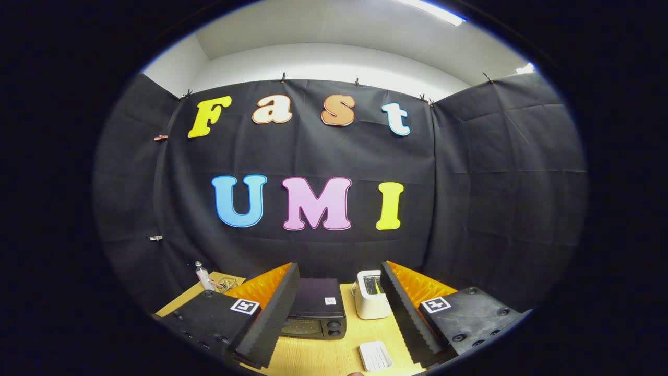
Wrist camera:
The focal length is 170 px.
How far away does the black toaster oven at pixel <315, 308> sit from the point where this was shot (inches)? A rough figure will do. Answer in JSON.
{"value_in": 14}
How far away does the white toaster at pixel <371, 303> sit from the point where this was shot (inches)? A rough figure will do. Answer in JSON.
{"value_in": 17}
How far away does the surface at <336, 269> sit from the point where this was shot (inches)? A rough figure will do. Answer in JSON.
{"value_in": 34}
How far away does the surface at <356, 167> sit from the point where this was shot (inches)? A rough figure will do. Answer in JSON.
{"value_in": 36}
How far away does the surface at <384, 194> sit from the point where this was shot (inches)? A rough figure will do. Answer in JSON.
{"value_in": 37}
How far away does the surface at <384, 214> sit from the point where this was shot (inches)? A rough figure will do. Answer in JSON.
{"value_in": 37}
